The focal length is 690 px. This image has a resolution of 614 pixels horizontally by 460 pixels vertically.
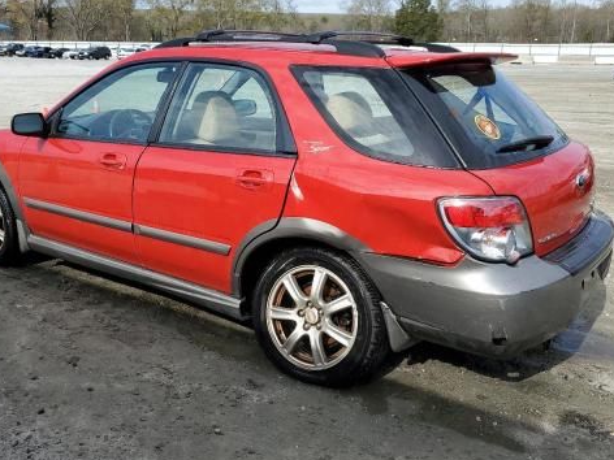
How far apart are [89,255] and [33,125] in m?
0.95

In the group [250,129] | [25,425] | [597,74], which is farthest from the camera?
[597,74]

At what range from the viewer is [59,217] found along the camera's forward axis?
14.6 feet

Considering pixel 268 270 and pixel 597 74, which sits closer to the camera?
pixel 268 270

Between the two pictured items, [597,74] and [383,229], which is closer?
[383,229]

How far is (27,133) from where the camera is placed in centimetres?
446

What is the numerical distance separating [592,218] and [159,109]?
250 cm

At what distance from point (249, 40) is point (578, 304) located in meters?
2.29

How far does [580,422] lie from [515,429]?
0.32 metres

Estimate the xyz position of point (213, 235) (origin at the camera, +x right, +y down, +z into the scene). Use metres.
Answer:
(-0.49, 0.03, 3.64)

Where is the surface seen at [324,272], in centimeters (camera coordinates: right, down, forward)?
(8, 20, 332)

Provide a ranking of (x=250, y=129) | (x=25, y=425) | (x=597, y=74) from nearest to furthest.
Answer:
1. (x=25, y=425)
2. (x=250, y=129)
3. (x=597, y=74)

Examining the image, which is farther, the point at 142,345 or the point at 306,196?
the point at 142,345

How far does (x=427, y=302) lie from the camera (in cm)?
304

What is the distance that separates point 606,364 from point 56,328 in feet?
10.2

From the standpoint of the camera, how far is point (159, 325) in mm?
4144

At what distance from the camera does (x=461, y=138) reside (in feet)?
10.2

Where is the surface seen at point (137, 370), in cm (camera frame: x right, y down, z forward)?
(-88, 73, 359)

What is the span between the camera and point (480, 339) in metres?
3.00

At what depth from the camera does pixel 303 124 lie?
337cm

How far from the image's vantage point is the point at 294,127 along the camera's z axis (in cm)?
338

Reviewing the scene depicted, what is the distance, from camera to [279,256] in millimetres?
3476

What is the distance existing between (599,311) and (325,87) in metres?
2.40
